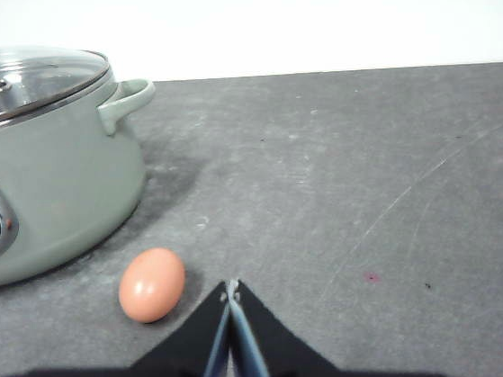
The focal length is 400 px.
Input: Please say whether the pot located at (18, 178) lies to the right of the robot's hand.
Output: No
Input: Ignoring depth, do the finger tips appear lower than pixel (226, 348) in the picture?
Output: No.
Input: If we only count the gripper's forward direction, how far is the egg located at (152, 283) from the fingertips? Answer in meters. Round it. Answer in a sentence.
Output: Along the gripper's pointing direction, the egg located at (152, 283) lies ahead of the fingertips by 0.12 m.
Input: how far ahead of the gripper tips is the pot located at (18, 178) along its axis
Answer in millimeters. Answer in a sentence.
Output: Ignoring sideways offset, the pot located at (18, 178) is ahead of the fingertips along the gripper's pointing direction by 159 mm.
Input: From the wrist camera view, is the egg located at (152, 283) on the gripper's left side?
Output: Yes
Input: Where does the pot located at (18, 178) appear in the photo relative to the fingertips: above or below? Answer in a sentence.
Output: In the photo, the pot located at (18, 178) is above the fingertips.
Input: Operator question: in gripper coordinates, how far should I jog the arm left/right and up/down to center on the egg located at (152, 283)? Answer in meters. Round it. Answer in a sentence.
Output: The gripper should go 0.05 m to the left and 0.07 m down.
